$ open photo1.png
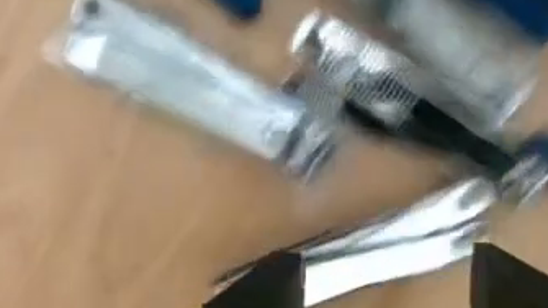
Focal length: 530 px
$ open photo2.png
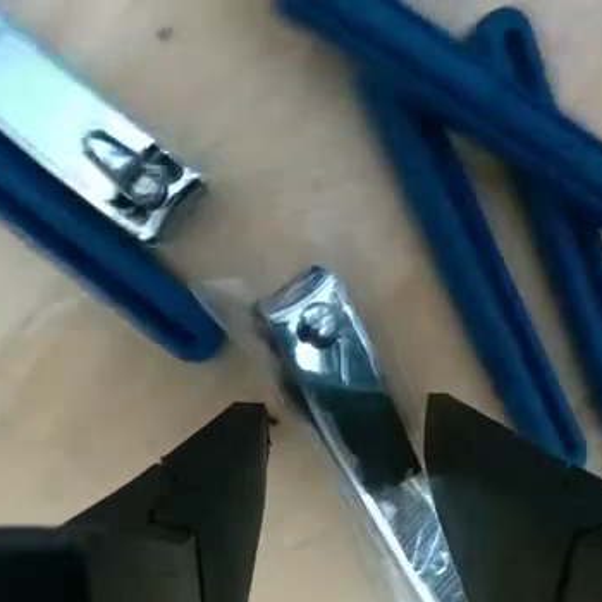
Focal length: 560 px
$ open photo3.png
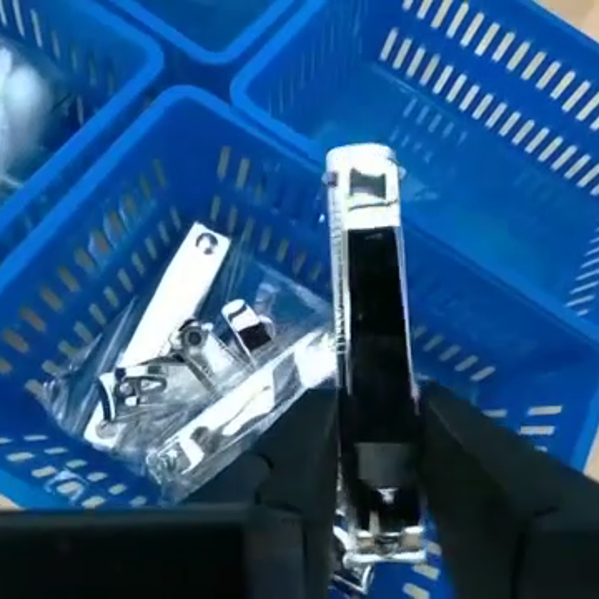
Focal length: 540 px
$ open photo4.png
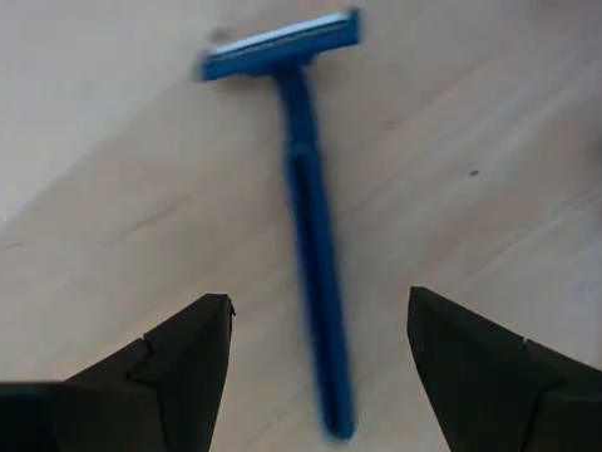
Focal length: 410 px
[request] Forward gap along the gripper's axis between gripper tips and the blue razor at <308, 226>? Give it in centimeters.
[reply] 1.2 cm
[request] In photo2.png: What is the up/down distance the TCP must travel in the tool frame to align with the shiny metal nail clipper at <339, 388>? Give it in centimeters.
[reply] Up: 1.0 cm
